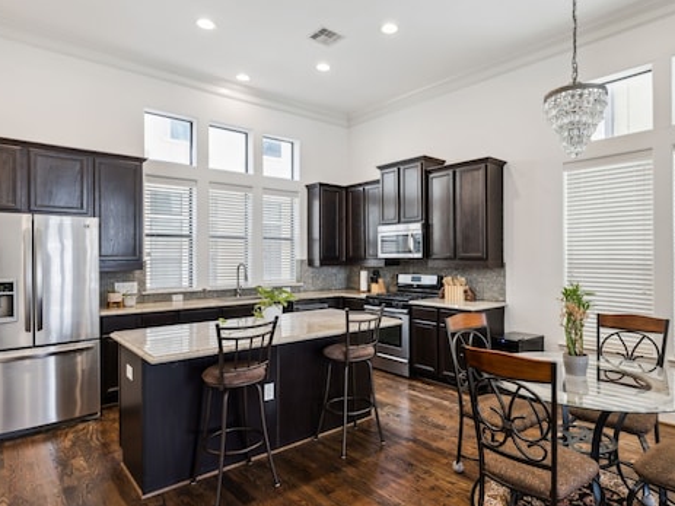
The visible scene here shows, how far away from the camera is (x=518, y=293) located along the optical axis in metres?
4.92

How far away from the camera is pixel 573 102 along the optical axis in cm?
266

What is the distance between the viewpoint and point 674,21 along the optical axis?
3.69m

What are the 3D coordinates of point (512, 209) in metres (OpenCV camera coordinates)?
(2.06, -0.51, 4.98)

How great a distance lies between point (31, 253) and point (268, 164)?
3391mm

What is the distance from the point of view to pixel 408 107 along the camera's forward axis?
6.35 meters

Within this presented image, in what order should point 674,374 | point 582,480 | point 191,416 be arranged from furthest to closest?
1. point 191,416
2. point 674,374
3. point 582,480

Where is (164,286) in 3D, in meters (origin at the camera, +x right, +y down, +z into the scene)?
(-2.12, 0.42, 5.62)

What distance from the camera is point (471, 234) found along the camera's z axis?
5.06 meters

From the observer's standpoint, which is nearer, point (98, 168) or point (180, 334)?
point (180, 334)

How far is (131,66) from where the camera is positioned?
538 cm

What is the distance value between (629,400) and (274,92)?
574 centimetres

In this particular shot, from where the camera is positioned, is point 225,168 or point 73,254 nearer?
point 73,254

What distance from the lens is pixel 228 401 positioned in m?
3.13

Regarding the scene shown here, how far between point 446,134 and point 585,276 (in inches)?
102

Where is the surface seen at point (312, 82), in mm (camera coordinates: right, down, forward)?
(-311, -2285, 5968)

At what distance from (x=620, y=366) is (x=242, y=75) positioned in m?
5.29

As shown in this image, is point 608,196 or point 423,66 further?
point 423,66

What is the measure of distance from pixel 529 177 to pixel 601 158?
776mm

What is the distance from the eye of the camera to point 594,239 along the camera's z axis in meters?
4.26

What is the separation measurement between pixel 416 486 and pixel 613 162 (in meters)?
3.51

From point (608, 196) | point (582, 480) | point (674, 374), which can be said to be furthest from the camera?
point (608, 196)

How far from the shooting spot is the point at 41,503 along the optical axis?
9.17ft
